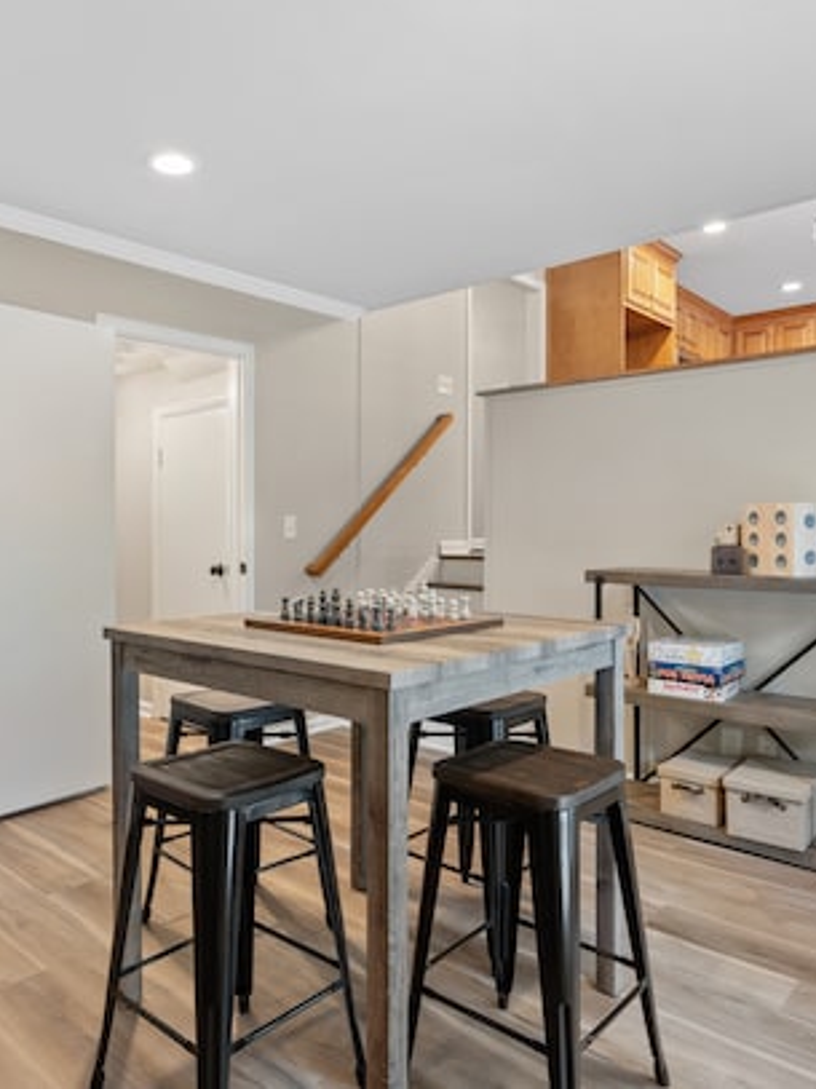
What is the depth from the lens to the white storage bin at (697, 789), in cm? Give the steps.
Opposite edges: (657, 775), (723, 793)
Actual size across the view ≈ 25.9 cm
Apparent size = √((723 − 657)² + (793 − 775)²) = 68 px
Focal length ≈ 800 px
Depth = focal length × actual size ÷ apparent size = 800 × 25.9 ÷ 68 = 304.7 cm
